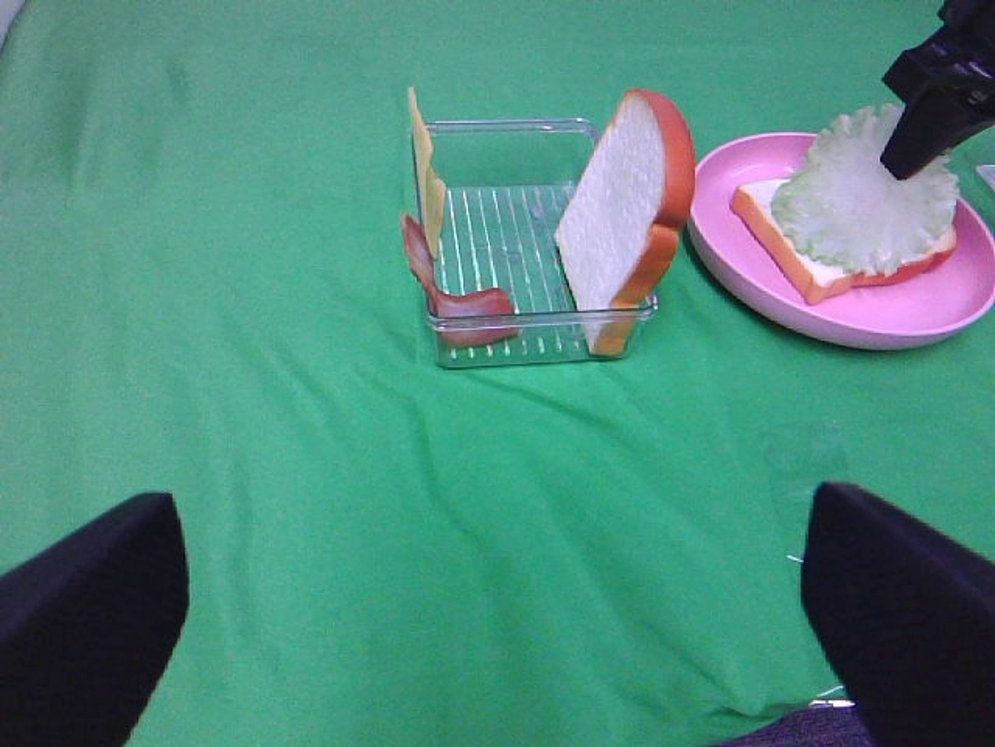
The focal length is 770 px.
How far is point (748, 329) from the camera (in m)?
0.500
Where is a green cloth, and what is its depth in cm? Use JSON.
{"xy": [523, 553], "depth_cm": 38.8}
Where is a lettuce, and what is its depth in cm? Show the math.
Pixel: (855, 218)
Endpoints: (813, 143), (923, 256)
Size in pixels = sqrt((923 - 813)^2 + (256 - 143)^2) = 158 px
True size: about 10.2 cm
Distance from the camera = focal length * true size / size in pixels = 770 * 10.2 / 158 = 49.7 cm
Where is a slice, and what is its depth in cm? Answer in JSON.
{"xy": [624, 218], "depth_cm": 43.5}
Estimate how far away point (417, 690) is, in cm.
34.3
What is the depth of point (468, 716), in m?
0.337
